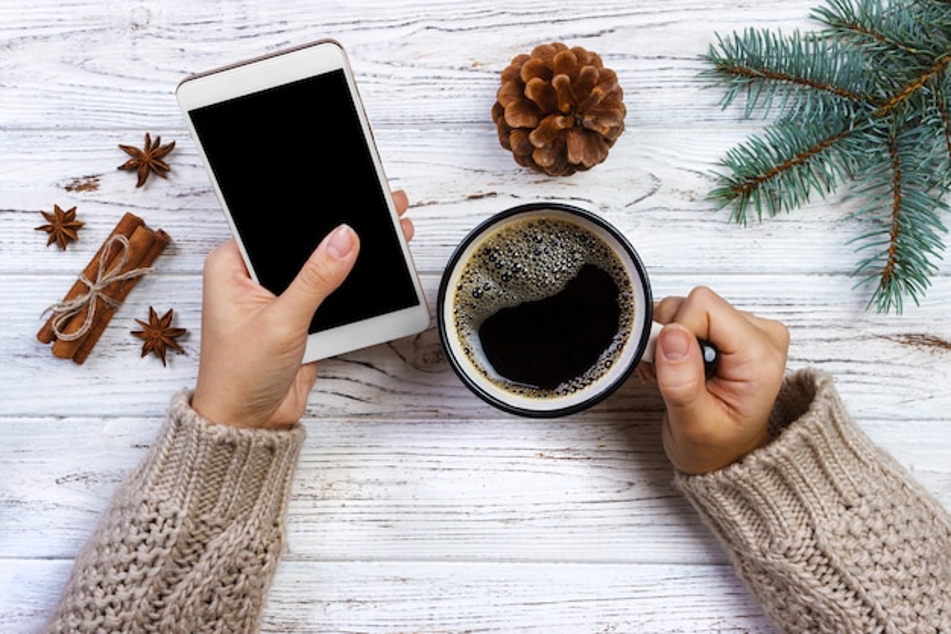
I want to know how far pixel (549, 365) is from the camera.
Around 52.3 cm
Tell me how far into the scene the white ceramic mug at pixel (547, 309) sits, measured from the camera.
Around 52.8 cm
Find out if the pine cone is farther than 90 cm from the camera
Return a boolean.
False
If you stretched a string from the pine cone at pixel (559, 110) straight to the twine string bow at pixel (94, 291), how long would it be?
Around 23.7 cm
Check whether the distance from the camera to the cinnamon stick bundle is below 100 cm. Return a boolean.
True
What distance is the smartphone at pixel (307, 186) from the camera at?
Around 51.2 cm
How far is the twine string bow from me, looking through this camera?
Around 55.7 cm
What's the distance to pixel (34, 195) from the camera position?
Around 57.6 cm
